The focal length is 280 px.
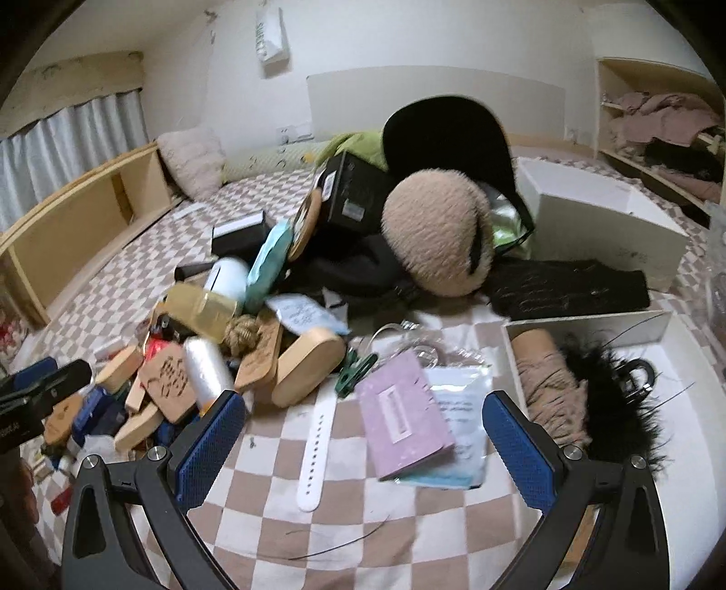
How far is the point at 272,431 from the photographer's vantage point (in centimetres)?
23.1

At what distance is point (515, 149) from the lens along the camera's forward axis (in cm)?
91.7

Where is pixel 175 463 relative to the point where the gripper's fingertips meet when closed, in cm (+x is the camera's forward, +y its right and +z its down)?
(-7.1, -5.6, 0.7)

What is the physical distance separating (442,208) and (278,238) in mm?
187

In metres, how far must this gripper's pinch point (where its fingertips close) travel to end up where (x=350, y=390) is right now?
0.130

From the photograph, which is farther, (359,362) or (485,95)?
(485,95)

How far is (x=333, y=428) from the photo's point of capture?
8.95 inches

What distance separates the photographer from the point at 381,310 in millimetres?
334

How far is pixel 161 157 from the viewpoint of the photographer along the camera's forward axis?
75.0 cm

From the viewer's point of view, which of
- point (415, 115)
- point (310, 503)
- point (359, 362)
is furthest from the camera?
point (415, 115)

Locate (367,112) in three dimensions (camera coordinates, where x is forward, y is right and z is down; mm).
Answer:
(937, 8, -818)

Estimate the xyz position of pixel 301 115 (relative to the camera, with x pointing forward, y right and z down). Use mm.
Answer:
(946, -271, -827)

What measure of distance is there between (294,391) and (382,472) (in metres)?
0.109

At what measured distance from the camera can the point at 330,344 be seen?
24.5 centimetres

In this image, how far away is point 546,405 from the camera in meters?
0.162

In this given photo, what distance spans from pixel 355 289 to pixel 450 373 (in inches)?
5.28

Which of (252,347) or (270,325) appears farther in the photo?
(270,325)

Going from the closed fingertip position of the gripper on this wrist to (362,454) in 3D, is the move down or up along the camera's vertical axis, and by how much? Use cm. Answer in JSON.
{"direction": "down", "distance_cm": 7.8}

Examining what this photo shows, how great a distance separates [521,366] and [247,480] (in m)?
0.247

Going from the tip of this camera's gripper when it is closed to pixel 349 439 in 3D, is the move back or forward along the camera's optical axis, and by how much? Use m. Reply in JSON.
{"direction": "forward", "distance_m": 0.088}

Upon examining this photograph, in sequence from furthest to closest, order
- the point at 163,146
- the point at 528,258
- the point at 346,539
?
the point at 163,146 > the point at 528,258 > the point at 346,539

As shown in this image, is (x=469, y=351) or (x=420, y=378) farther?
(x=469, y=351)

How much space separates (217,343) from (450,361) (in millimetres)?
229

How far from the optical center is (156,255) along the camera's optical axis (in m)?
0.568

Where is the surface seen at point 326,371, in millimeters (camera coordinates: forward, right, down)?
(258, -37, 56)

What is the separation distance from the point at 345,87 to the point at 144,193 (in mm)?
929

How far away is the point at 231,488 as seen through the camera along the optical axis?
0.608 feet
